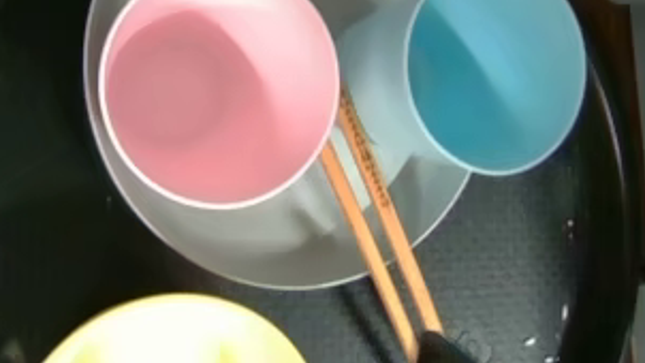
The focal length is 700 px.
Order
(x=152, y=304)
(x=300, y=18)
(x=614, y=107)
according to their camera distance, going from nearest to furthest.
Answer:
(x=300, y=18) < (x=152, y=304) < (x=614, y=107)

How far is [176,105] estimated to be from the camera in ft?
0.93

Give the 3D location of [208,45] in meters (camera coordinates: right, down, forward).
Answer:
(-0.048, -0.057, 0.284)

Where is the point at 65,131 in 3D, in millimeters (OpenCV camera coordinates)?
(-106, -20, 274)

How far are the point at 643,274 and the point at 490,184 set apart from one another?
112 mm

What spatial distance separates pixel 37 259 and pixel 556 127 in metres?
0.21

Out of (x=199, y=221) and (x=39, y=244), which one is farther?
(x=199, y=221)

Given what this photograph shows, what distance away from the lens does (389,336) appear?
343 millimetres

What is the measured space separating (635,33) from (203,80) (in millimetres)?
240

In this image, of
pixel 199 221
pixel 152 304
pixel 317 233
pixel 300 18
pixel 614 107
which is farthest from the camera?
pixel 614 107

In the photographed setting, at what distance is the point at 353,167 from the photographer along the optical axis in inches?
12.13

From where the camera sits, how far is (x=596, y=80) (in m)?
0.37

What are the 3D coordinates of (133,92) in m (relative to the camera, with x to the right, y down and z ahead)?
(-0.078, -0.036, 0.276)

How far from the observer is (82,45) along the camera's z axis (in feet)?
0.90

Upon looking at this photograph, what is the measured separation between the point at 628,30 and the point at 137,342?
0.30m

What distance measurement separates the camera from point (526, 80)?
0.28 metres

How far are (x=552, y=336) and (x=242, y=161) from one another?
0.22 m

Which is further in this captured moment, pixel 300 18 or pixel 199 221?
pixel 199 221

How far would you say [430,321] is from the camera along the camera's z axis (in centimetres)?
32.3

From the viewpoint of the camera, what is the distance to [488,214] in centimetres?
36.3

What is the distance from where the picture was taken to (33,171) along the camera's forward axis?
270mm

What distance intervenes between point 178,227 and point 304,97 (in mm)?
90
